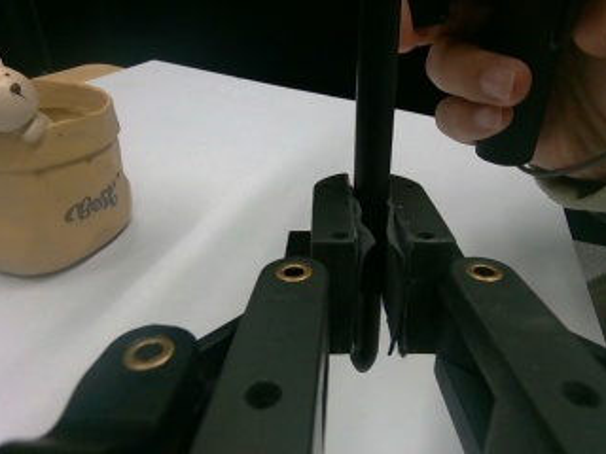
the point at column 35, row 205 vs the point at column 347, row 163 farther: point at column 347, row 163
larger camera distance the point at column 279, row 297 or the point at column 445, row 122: point at column 445, row 122
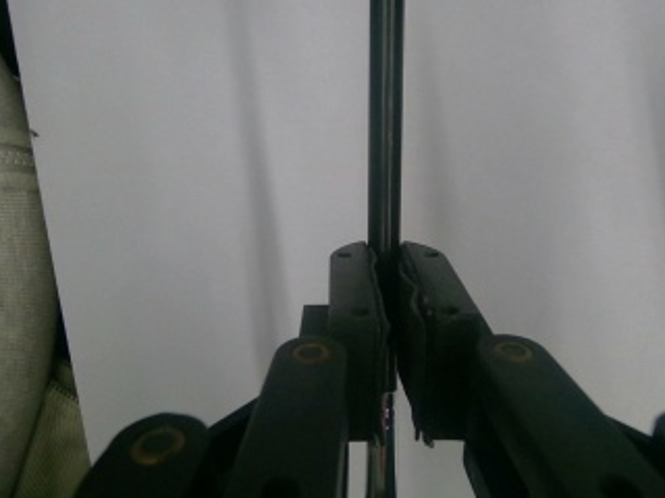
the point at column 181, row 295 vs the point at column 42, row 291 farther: point at column 42, row 291
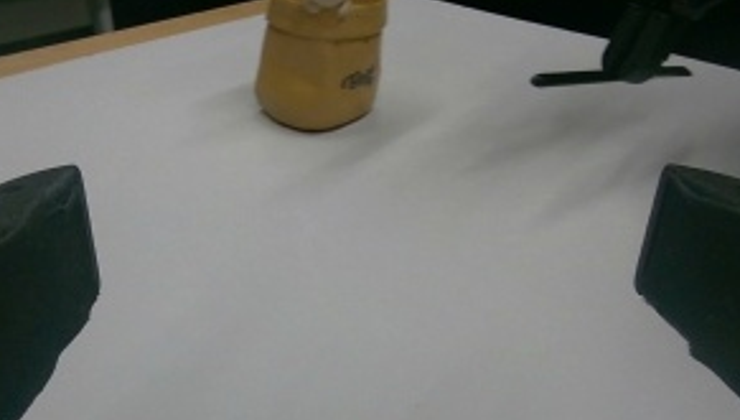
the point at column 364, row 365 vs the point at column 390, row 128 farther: point at column 390, row 128
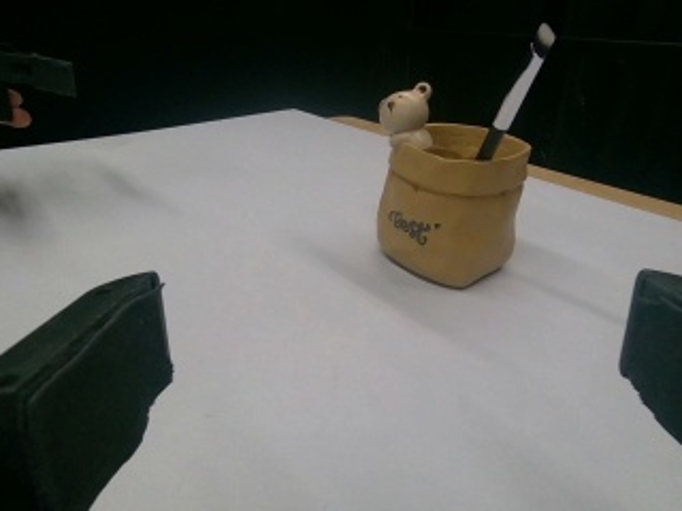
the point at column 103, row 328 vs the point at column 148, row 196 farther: point at column 148, row 196
